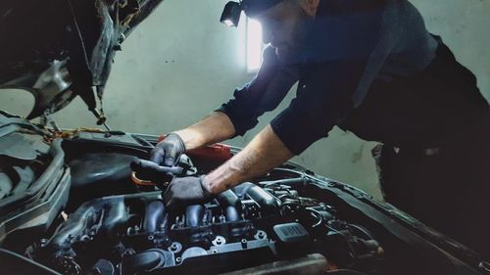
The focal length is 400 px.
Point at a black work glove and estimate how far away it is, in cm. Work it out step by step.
Location: (185, 193)
Opposite edges: (164, 199), (206, 189)
Apparent size = sqrt((206 - 164)**2 + (199 - 189)**2) = 43 px
Physical size ~ 12.3 cm
Distance = focal length * physical size / apparent size = 400 * 12.3 / 43 = 114.4 cm
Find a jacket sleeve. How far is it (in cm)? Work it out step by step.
Location: (318, 104)
Opposite edges: (284, 144), (358, 60)
Apparent size = sqrt((358 - 284)**2 + (144 - 60)**2) = 112 px
Physical size ~ 30.6 cm
Distance = focal length * physical size / apparent size = 400 * 30.6 / 112 = 109.3 cm
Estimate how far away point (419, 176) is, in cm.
144.9
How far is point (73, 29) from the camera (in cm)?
110.5
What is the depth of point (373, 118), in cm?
129.2
